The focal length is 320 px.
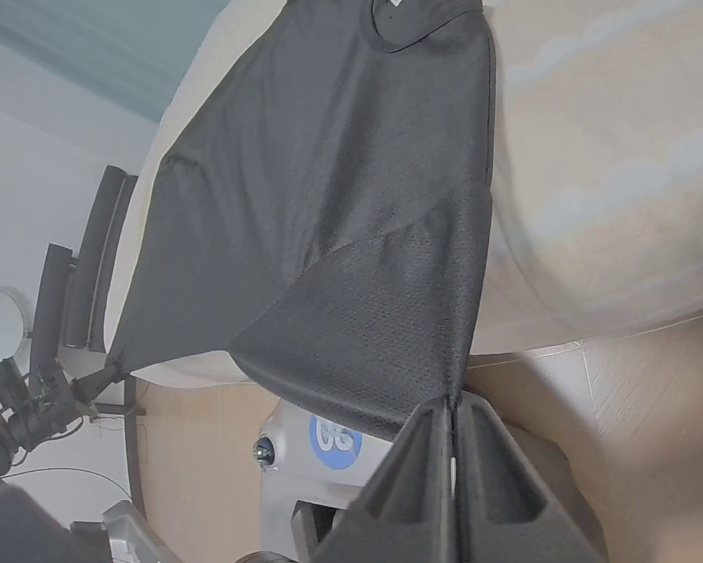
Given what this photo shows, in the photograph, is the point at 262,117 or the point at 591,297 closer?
the point at 591,297

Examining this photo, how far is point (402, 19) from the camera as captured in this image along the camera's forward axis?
0.182 meters

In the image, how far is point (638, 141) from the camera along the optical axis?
7.9cm

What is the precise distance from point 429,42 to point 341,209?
4.76 inches

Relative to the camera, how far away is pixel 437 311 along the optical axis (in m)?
0.125

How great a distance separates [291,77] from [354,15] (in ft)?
0.295

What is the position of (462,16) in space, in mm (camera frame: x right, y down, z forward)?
(58, -160, 145)

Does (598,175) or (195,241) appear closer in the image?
(598,175)

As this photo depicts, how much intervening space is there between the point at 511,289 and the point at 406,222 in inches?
2.42

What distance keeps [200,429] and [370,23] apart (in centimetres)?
154.6

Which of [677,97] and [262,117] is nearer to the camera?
[677,97]

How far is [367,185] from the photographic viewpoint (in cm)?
18.6

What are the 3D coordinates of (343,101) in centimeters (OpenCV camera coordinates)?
(-1.1, -12.6, 21.0)

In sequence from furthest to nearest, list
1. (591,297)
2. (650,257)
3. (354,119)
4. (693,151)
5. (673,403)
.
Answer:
(673,403), (354,119), (591,297), (650,257), (693,151)

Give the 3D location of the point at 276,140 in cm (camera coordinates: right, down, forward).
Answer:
(-7.3, -12.5, 27.9)

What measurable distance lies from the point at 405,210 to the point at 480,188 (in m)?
0.043

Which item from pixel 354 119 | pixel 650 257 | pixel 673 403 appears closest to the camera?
pixel 650 257

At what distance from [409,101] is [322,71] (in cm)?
11.8

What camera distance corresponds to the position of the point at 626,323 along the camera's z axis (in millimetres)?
119

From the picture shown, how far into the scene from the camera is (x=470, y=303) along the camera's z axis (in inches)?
4.56

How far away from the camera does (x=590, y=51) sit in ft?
0.301

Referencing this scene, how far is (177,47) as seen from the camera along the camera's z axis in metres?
1.657

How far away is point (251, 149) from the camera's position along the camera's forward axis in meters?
0.314
